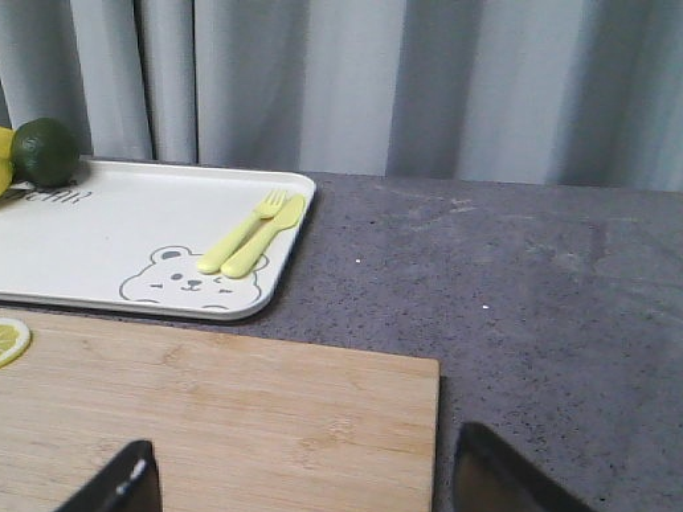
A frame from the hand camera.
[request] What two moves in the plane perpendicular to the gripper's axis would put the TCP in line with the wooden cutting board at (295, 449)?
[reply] 0.01 m left, 0.13 m down
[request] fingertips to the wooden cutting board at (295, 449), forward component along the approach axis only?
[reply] roughly 0.21 m
